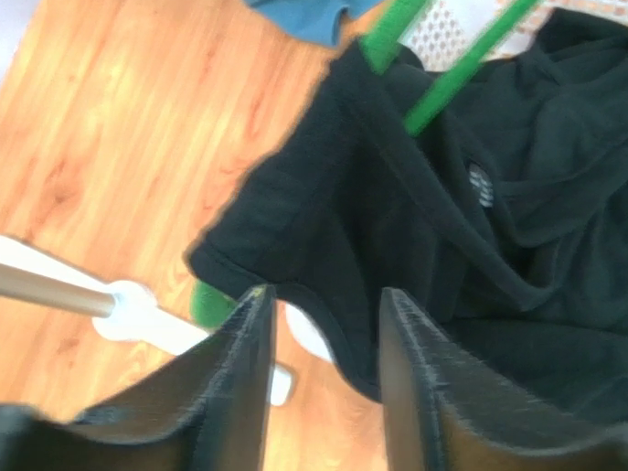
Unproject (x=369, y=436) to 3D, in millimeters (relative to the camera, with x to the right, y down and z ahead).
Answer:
(47, 170, 502)

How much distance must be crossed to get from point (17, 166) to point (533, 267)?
23.52 inches

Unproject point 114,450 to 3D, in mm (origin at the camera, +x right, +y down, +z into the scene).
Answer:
(-14, 15, 41)

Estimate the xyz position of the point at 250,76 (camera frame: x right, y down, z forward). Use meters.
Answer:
(-0.064, -0.164, 0.611)

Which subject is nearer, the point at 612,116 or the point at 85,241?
the point at 612,116

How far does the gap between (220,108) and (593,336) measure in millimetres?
432

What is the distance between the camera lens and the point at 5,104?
0.71 meters

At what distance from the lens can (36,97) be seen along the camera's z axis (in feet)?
2.29

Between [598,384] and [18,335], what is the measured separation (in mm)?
571

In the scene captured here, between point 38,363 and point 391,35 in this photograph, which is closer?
point 391,35

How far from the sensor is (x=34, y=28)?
72.2cm

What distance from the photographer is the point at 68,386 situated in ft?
1.98

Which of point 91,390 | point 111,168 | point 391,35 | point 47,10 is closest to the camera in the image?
point 391,35

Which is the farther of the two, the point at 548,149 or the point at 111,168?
the point at 111,168

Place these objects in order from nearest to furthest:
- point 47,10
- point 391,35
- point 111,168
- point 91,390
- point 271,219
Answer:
point 391,35, point 271,219, point 91,390, point 111,168, point 47,10

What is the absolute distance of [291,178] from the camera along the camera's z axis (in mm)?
156

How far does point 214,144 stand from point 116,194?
121mm

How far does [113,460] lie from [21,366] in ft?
2.17

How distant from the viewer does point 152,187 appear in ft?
2.04

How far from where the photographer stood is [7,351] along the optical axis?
25.07 inches

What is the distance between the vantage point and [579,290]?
31.7 centimetres

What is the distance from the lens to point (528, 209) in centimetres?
32.2

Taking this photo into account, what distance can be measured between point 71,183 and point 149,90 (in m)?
0.13
